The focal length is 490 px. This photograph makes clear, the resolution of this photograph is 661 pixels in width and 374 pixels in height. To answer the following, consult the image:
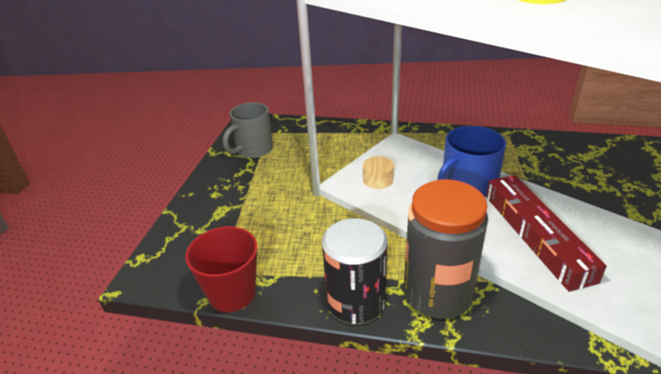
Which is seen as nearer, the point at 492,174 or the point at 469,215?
the point at 469,215

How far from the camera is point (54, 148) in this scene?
256.7 cm

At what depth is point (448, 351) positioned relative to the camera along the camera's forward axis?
1.851ft

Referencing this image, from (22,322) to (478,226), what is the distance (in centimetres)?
170.2

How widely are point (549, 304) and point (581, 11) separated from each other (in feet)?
1.09

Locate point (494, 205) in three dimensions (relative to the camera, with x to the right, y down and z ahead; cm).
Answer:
(24.4, 2.8, 73.4)

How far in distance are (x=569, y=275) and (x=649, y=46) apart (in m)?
0.28

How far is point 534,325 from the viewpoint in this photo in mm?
580

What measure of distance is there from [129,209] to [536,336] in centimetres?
191.0

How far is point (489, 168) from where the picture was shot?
0.72 m

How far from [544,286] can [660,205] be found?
283 mm

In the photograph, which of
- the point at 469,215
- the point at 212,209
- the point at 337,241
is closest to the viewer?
the point at 469,215

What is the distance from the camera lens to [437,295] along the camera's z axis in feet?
1.85

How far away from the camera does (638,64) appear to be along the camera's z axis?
405mm

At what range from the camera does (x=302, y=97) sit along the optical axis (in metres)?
2.90

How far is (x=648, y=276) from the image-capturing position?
615 mm

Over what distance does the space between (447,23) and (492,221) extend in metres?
0.32

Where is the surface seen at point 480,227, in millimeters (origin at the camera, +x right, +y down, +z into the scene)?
(159, 43, 521)

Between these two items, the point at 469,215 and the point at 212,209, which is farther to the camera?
the point at 212,209

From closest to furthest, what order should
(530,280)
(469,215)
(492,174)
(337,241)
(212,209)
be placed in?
1. (469,215)
2. (337,241)
3. (530,280)
4. (492,174)
5. (212,209)

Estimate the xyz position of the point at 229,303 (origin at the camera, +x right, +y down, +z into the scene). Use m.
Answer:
(-0.124, 0.142, 0.603)

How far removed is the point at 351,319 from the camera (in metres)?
0.58
